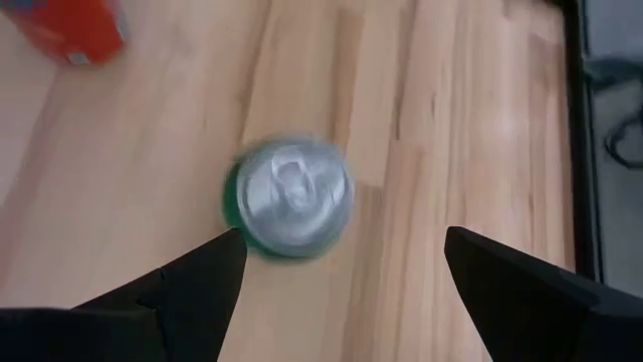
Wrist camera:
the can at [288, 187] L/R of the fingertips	left
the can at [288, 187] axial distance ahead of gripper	40 millimetres
